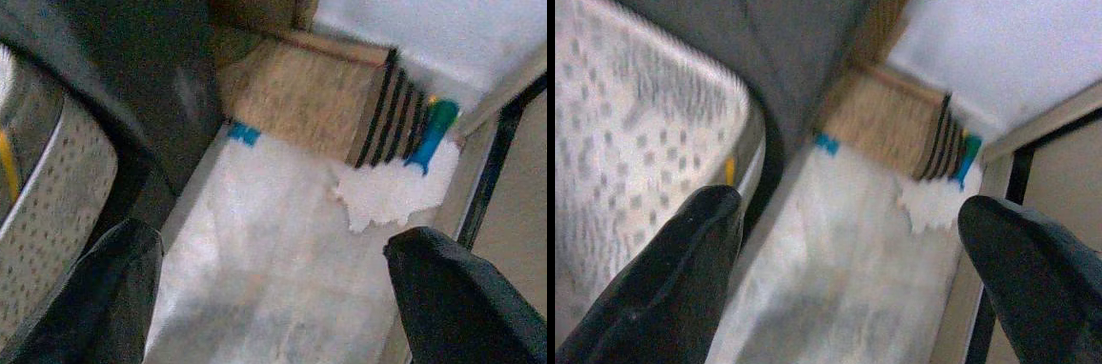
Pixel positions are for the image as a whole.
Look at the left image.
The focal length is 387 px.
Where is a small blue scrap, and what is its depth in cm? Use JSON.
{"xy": [242, 131], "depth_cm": 78.2}
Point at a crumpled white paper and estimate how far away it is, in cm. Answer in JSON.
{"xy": [389, 185], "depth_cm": 74.7}
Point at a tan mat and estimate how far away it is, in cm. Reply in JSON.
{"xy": [306, 94], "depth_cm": 72.3}
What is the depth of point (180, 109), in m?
0.576
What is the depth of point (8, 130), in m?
0.362
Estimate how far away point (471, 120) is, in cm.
73.5
